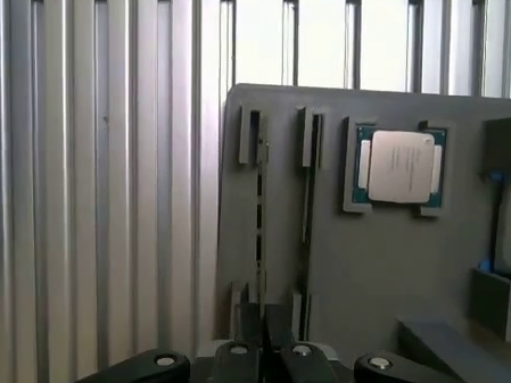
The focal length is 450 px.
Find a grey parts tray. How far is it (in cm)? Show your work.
Position in the image: (385, 265)
Opposite edges: (220, 218), (490, 233)
Apparent size = √((490 - 220)² + (233 - 218)²) = 270 px
Actual size ≈ 17.1 cm
Depth = focal length · actual size / apparent size = 450 · 17.1 / 270 = 28.5 cm
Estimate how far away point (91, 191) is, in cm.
28.8
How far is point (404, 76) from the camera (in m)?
0.284
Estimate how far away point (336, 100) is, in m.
0.277
